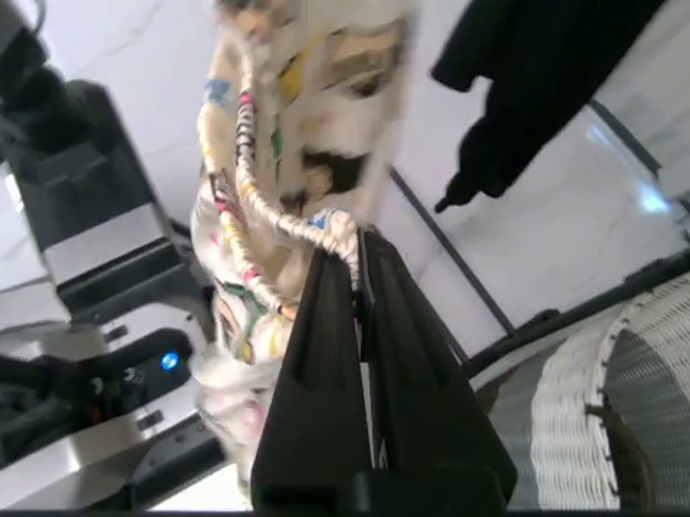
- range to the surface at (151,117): 117.1 cm
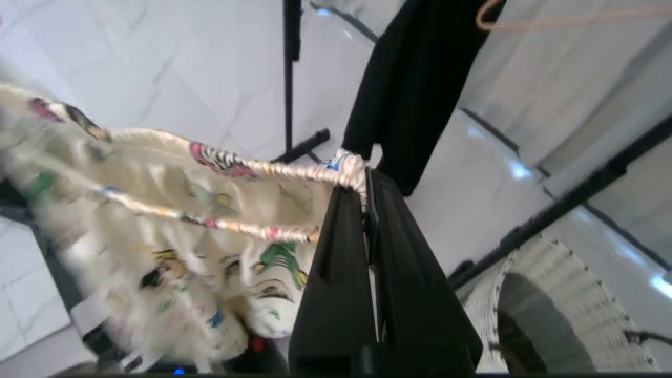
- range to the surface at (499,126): 146.1 cm
